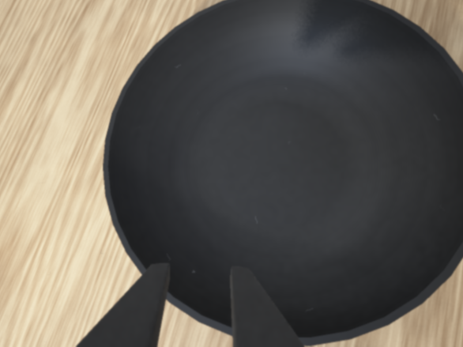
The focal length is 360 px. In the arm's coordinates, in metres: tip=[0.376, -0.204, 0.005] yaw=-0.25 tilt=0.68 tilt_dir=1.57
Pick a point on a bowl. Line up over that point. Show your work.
Bowl: pixel (299, 160)
Going straight down, the gripper lands at: (241, 273)
Error right in the image ≈ 0.031 m
Error up in the image ≈ 0.062 m
Image right, in the arm's axes = (cos(yaw), sin(yaw)) = (cos(-0.25), sin(-0.25)) = (0.969, -0.247)
Image up, in the arm's axes = (-sin(yaw), cos(yaw)) = (0.247, 0.969)
Move = error right × image right + error up × image up = 0.031 × (0.969, -0.247) + 0.062 × (0.247, 0.969) = (0.045, 0.052) m
Goal = tip + move = (0.376, -0.204) + (0.045, 0.052) = (0.421, -0.152) m
Distance to move = √(0.045² + 0.052²) = 0.069 m
Lined up already (within 0.02 m)? 0.069 ≥ 0.02, so no
